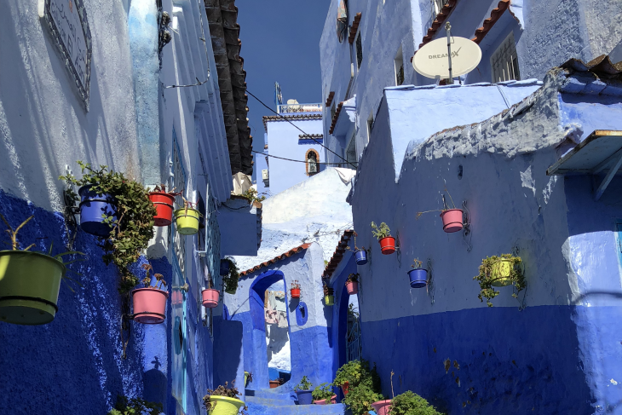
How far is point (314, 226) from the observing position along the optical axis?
25.3 metres

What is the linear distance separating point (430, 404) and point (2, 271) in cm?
685

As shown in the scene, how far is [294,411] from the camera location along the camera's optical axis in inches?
541

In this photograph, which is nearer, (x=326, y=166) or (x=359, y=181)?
(x=359, y=181)

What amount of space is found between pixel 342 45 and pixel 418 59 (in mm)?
14222

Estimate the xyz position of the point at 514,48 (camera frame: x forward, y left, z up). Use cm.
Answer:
(1224, -383, 301)

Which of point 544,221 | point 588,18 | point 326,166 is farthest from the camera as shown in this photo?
point 326,166

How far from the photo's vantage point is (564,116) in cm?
557

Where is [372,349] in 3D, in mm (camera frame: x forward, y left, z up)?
(12594, -1199, -2762)

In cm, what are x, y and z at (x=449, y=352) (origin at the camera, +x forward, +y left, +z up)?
(807, -172, -180)

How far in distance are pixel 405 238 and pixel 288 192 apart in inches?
669

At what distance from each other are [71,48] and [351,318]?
15002mm

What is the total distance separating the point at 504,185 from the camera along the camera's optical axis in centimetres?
657

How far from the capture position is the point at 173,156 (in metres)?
7.48

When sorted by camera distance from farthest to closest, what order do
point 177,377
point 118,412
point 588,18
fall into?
point 588,18 > point 177,377 > point 118,412

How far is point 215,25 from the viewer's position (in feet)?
30.6

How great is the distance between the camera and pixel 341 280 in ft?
60.1

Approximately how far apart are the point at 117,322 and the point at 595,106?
14.5ft

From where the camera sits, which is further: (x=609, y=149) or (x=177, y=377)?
(x=177, y=377)

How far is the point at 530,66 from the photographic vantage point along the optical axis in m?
11.6

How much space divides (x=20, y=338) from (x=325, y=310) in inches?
665

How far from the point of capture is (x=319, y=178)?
2703 cm

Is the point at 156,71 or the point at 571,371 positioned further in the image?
the point at 156,71
